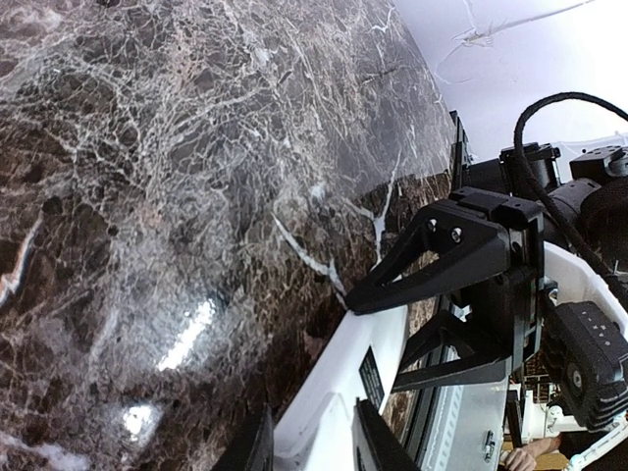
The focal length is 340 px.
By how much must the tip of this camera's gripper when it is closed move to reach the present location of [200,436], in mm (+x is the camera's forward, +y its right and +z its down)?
(8, -39, 16)

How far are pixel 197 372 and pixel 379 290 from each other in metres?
0.09

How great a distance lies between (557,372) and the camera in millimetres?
112

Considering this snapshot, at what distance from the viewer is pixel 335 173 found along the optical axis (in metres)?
0.19

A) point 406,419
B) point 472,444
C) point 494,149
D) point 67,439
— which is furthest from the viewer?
point 494,149

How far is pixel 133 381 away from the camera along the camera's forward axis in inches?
3.45

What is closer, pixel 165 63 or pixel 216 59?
pixel 165 63

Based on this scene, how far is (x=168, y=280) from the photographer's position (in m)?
0.10

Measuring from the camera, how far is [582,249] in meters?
0.13

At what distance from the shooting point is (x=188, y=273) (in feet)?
0.36

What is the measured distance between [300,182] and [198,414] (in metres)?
0.12

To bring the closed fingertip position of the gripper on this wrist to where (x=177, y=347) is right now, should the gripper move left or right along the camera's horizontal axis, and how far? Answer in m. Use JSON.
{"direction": "left", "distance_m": 0.045}

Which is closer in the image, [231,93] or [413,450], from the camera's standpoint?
[231,93]

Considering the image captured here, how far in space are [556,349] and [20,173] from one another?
0.675ft

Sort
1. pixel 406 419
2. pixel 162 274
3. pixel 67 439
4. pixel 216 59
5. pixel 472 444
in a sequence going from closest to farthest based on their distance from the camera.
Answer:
pixel 67 439 → pixel 162 274 → pixel 216 59 → pixel 406 419 → pixel 472 444

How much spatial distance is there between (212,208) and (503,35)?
61.1 centimetres

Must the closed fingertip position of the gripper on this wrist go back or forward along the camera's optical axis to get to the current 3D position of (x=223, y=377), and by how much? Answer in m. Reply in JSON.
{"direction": "forward", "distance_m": 0.021}

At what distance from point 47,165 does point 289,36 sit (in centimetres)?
16.4

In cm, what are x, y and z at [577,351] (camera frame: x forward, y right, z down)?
(9.5, 10.5, 4.4)

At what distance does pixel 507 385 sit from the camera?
2.014ft

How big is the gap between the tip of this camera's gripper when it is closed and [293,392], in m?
0.05

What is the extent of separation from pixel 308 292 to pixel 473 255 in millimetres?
78

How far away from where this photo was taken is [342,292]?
0.18 meters

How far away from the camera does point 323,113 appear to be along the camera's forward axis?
0.20 meters

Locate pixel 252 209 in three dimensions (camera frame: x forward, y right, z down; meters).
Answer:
(0.140, -0.022, -0.011)

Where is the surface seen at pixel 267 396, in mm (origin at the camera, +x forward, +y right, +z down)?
(126, -16, 65)

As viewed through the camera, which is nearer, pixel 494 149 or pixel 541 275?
pixel 541 275
